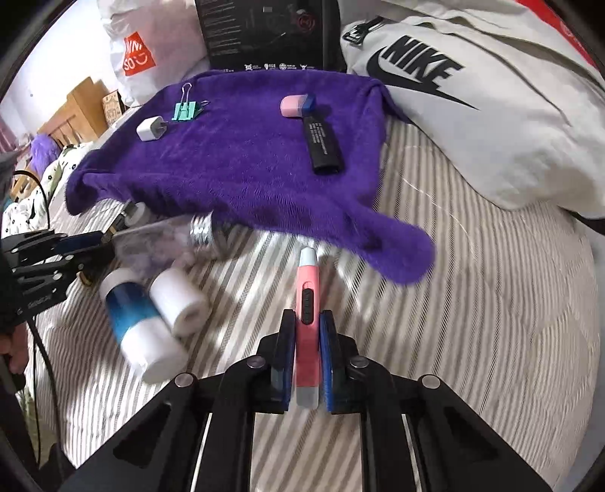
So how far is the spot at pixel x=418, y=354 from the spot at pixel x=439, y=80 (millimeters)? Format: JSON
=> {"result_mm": 220}
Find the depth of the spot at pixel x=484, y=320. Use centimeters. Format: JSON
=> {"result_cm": 12.3}
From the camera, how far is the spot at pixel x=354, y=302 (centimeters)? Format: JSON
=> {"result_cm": 13.6}
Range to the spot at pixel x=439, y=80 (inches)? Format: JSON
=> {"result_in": 5.3}
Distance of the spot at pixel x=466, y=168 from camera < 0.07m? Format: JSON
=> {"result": false}
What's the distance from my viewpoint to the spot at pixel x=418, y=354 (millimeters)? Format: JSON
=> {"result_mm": 119}
